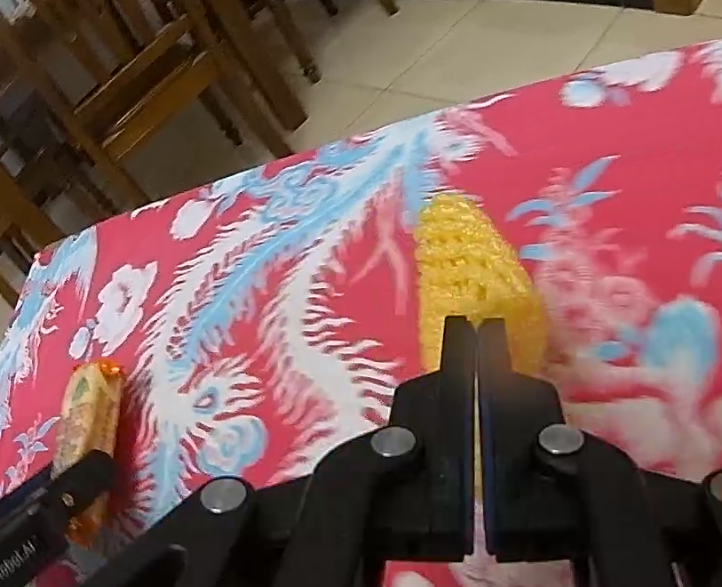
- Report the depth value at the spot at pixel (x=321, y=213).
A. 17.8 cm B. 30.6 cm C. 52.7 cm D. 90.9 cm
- B. 30.6 cm
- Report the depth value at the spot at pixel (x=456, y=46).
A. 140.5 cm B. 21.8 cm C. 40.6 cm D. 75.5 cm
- A. 140.5 cm
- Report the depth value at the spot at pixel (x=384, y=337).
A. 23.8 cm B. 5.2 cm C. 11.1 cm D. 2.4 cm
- A. 23.8 cm
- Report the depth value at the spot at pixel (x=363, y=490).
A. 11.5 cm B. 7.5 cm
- B. 7.5 cm
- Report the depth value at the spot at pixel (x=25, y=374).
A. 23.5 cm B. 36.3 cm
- B. 36.3 cm
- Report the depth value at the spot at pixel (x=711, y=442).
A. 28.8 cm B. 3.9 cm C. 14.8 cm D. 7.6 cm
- C. 14.8 cm
